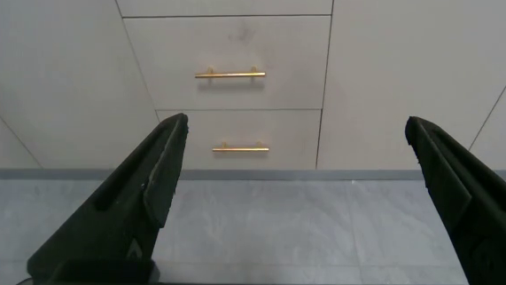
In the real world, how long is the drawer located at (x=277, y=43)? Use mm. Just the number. 418
